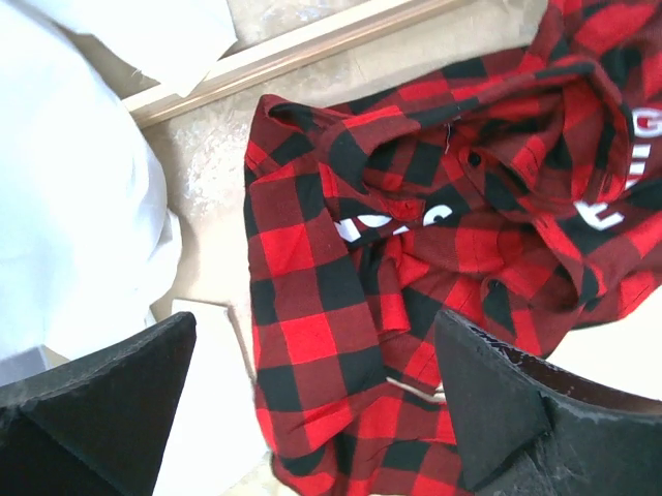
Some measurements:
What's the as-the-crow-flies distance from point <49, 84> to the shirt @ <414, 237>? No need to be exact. about 312 millimeters
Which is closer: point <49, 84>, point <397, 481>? point <49, 84>
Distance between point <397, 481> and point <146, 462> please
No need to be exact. about 344 millimeters
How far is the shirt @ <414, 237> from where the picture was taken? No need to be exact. about 343 millimeters
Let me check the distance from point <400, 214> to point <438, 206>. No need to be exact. about 33 millimeters
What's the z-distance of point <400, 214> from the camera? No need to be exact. about 325 millimeters
